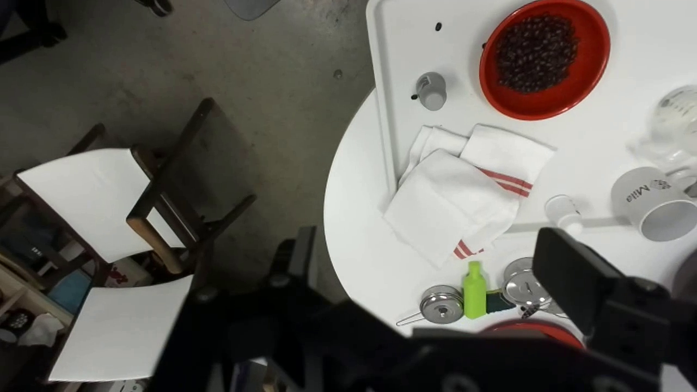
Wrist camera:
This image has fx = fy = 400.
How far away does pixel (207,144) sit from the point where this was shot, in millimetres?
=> ~1611 millimetres
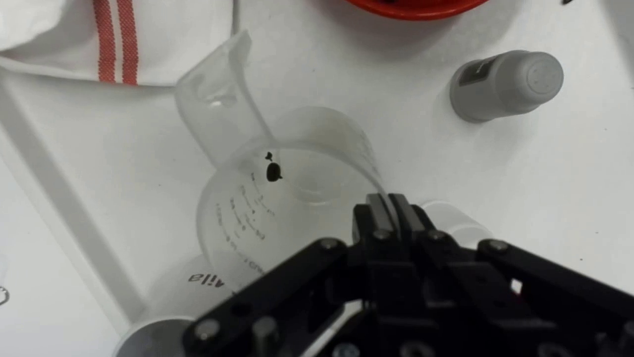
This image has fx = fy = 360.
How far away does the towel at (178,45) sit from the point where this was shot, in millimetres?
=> ~258 millimetres
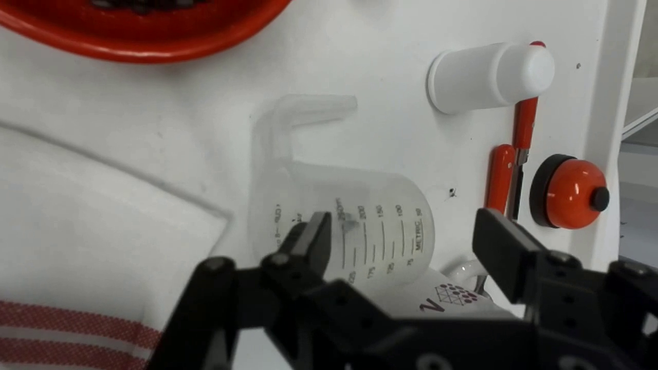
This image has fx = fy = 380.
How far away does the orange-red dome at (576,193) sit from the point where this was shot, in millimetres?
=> ~326 millimetres
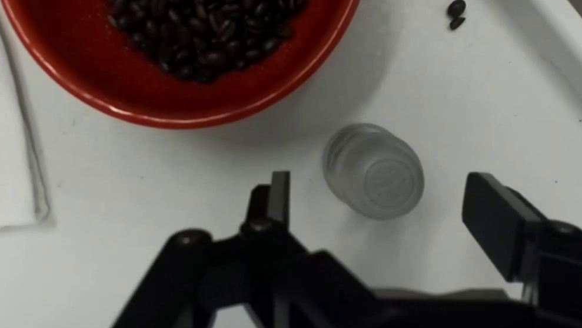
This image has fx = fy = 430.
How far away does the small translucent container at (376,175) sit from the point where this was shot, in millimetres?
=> ~167 millimetres
